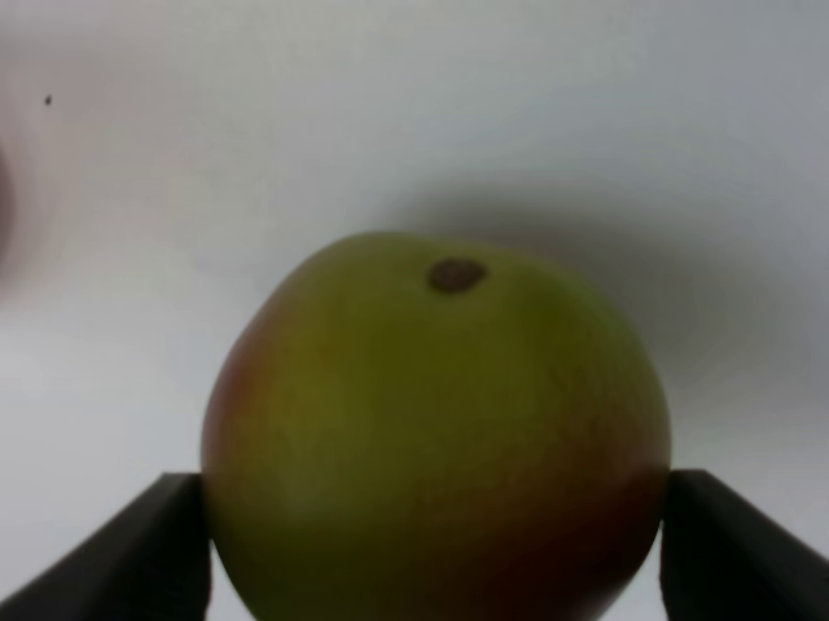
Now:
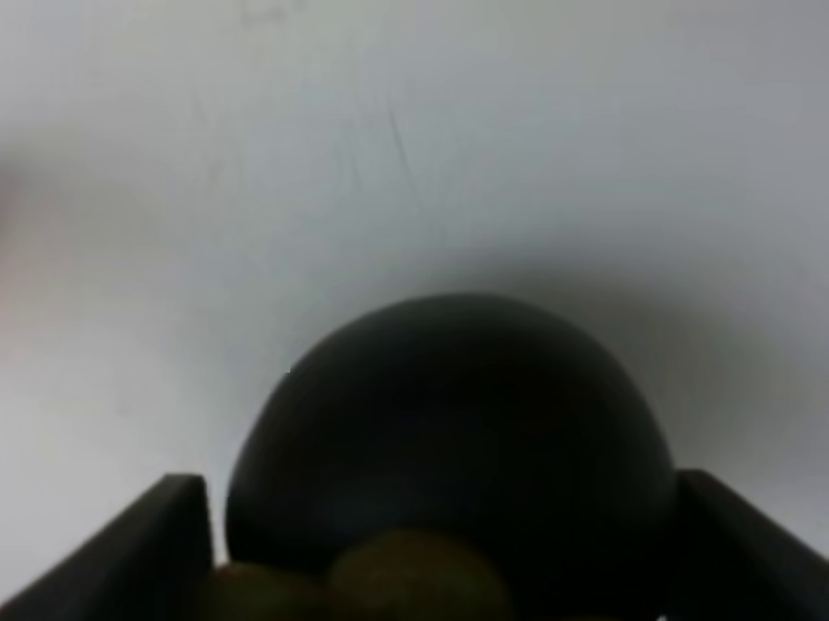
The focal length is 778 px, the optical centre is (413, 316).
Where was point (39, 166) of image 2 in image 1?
out of view
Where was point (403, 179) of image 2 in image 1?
out of view
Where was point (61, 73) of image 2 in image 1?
out of view
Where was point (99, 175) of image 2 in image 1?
out of view
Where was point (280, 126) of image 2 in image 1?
out of view
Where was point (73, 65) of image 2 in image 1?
out of view
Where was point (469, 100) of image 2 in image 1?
out of view
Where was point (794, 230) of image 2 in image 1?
out of view
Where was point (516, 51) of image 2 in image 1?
out of view
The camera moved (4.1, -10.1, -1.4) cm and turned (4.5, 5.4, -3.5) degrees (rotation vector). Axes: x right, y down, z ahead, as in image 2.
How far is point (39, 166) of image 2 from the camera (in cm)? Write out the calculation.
Same point in image 1: out of view, so can't triangulate
Depth by eye ≈ 14.3 cm
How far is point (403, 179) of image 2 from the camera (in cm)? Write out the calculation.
Same point in image 1: out of view, so can't triangulate
Depth by eye ≈ 13.6 cm
